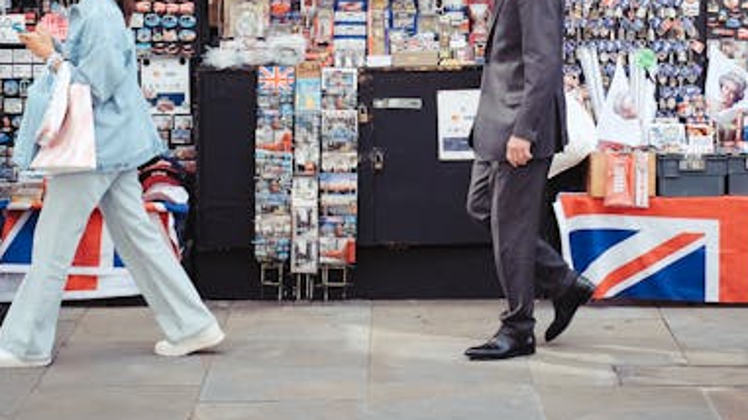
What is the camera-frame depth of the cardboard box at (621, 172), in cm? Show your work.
Edges: (588, 176), (655, 176)
Physical size parallel to the image plane: about 33.9 cm
Size in the image = 655 - 588 = 67 px
Focal length: about 1790 px
Distance = focal length * physical size / size in the image = 1790 * 33.9 / 67 = 905.7 cm
